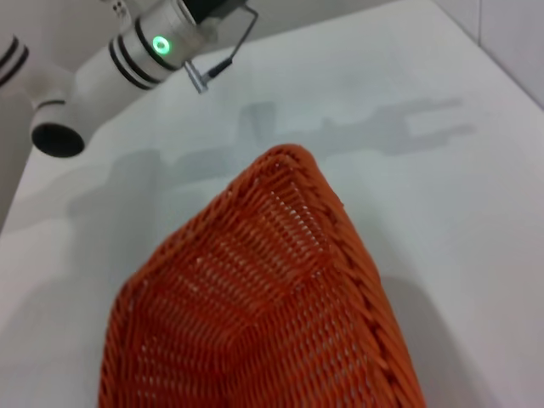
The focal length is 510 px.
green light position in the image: <161, 45>
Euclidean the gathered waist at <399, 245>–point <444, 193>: Gathered waist not visible
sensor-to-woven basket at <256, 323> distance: 46 cm
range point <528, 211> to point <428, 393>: 19 cm
